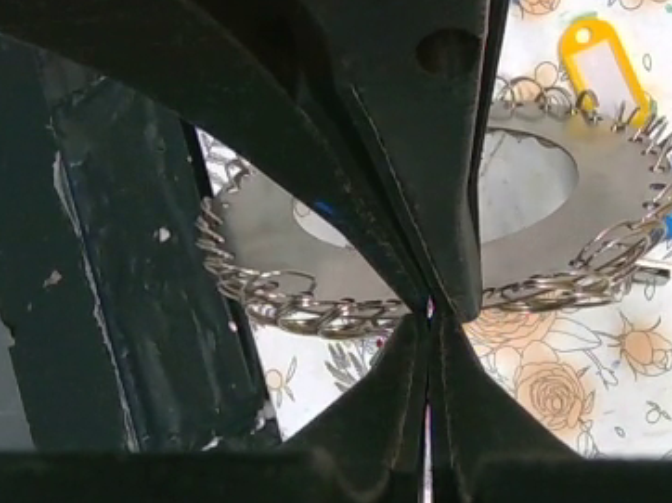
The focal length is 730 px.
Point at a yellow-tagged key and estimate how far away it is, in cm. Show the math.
Location: (594, 56)
Edge pixels: (574, 21), (619, 110)
Size in pixels = sqrt((619 - 574)^2 + (110 - 21)^2) = 100 px
Physical size ≈ 3.8 cm
Distance = focal length * physical size / size in pixels = 730 * 3.8 / 100 = 27.7 cm
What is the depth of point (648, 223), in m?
0.179
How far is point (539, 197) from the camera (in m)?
0.276
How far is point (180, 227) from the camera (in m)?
0.319
